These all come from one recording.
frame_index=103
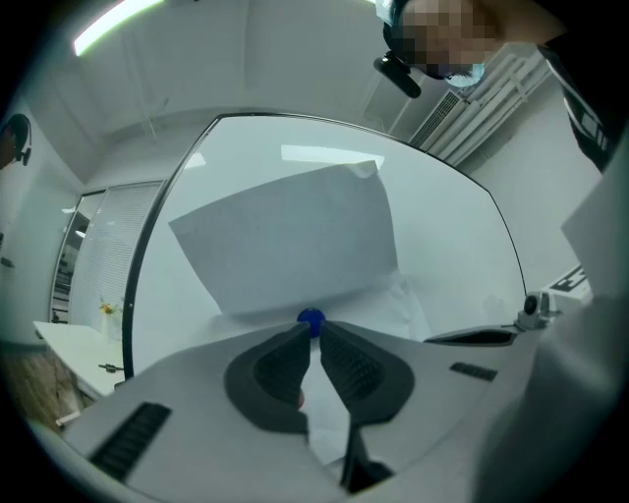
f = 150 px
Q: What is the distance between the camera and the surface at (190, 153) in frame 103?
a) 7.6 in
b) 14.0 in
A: a) 7.6 in
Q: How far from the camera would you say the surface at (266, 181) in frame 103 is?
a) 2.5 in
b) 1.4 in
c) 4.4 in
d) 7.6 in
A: d) 7.6 in
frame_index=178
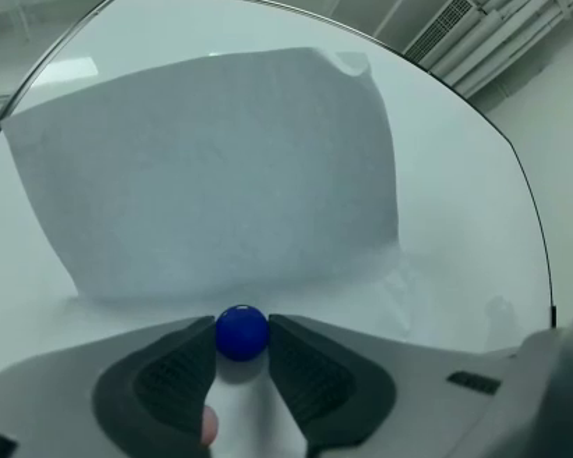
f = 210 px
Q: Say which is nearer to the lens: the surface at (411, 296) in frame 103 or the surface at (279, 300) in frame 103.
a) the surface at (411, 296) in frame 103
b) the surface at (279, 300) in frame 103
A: b) the surface at (279, 300) in frame 103
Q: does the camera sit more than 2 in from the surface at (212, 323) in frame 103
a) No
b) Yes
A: b) Yes
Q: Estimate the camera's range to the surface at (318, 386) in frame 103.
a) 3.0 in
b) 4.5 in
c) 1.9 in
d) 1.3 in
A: b) 4.5 in
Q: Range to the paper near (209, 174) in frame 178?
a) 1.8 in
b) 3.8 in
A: b) 3.8 in
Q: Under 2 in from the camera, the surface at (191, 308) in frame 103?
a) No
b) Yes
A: a) No
